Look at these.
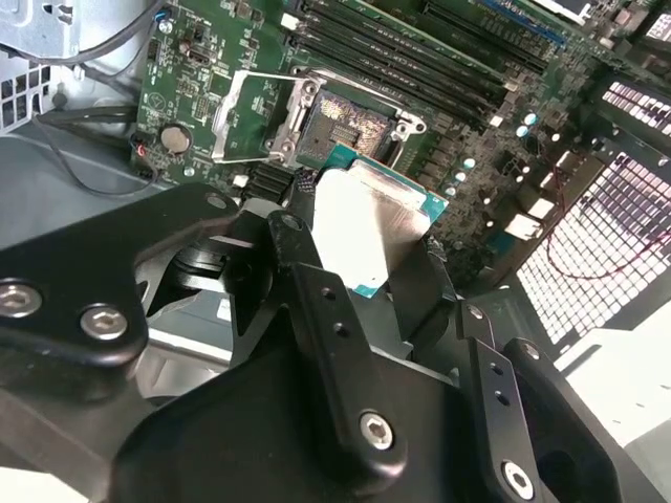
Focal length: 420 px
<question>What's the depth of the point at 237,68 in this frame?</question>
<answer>Relative to the camera, the point at 237,68 sits at a depth of 27.8 centimeters.</answer>
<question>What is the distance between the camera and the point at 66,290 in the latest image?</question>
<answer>The distance between the lens and the point at 66,290 in the latest image is 6.2 centimeters.</answer>
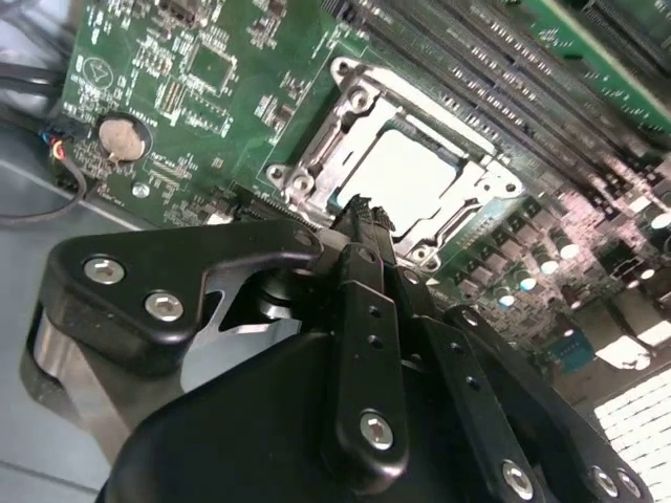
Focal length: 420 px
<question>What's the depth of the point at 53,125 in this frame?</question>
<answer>The photo places the point at 53,125 at a depth of 17.5 centimeters.</answer>
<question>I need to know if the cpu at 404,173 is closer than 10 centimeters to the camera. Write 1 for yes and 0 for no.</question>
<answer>0</answer>
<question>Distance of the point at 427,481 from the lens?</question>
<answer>From where the picture was taken, the point at 427,481 is about 6.5 centimeters away.</answer>
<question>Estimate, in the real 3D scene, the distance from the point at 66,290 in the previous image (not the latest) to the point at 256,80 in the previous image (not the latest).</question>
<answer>The actual distance between the point at 66,290 in the previous image (not the latest) and the point at 256,80 in the previous image (not the latest) is close to 25.1 centimeters.</answer>
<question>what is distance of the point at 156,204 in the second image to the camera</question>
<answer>The point at 156,204 in the second image sits 20.9 centimeters from the camera.</answer>
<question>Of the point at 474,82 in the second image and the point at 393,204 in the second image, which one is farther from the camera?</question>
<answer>Comparing the point at 393,204 in the second image with the point at 474,82 in the second image, the object at greater depth is the point at 393,204 in the second image.</answer>
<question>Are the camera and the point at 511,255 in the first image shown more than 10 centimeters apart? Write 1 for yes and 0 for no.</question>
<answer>1</answer>
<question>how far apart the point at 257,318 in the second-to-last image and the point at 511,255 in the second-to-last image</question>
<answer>The point at 511,255 in the second-to-last image lies at a distance from the point at 257,318 in the second-to-last image of about 28.5 centimeters.</answer>
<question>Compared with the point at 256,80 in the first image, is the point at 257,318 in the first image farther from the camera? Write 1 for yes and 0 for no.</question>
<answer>0</answer>
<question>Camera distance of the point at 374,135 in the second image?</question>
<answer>The distance between the camera and the point at 374,135 in the second image comes out to 17.5 centimeters.</answer>
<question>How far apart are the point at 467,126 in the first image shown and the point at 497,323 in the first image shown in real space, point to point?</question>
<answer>The actual distance between the point at 467,126 in the first image shown and the point at 497,323 in the first image shown is close to 14.3 centimeters.</answer>
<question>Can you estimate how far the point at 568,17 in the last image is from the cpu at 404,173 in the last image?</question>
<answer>The actual distance between the cpu at 404,173 in the last image and the point at 568,17 in the last image is close to 8.0 centimeters.</answer>
